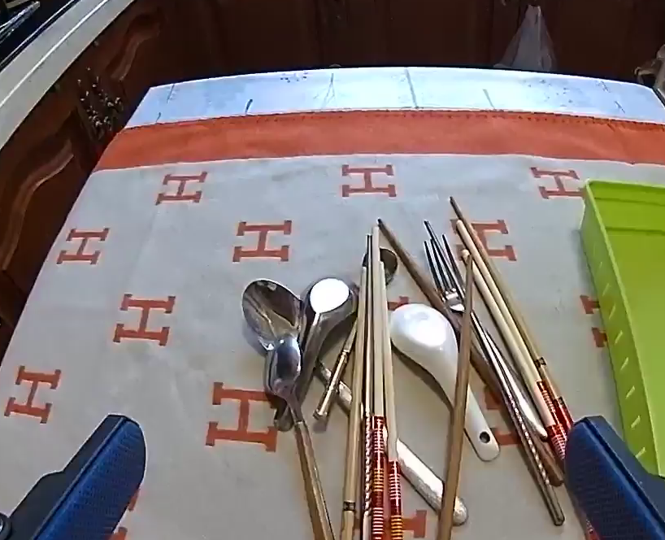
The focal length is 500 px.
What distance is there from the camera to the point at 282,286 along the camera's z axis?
0.34 m

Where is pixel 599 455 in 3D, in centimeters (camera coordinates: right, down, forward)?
(5.4, 3.8, 8.6)

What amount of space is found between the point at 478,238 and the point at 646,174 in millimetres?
212

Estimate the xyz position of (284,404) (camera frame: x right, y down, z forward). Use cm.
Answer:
(-3.0, 8.4, 30.5)

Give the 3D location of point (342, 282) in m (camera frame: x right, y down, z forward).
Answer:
(0.007, 0.009, 0.346)

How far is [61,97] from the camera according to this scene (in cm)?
57.6

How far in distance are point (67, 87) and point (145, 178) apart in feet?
0.86

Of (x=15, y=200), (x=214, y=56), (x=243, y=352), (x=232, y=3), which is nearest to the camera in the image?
(x=243, y=352)

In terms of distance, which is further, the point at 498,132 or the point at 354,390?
the point at 498,132

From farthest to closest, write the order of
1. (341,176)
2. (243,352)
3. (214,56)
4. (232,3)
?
(214,56) > (232,3) > (341,176) > (243,352)

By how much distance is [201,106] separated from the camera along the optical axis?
0.56 meters

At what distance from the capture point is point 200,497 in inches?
10.71

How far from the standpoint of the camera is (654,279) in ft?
1.11

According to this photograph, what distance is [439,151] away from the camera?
1.499ft

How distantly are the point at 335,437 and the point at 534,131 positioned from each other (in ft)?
1.20

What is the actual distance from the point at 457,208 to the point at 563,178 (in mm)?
117

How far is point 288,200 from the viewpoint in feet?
1.41

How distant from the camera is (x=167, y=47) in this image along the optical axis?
90.6 cm

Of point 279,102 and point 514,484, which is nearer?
point 514,484

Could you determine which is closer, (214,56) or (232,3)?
(232,3)

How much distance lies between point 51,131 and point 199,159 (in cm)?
26.1

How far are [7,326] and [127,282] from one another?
240 millimetres

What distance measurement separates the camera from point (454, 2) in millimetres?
907
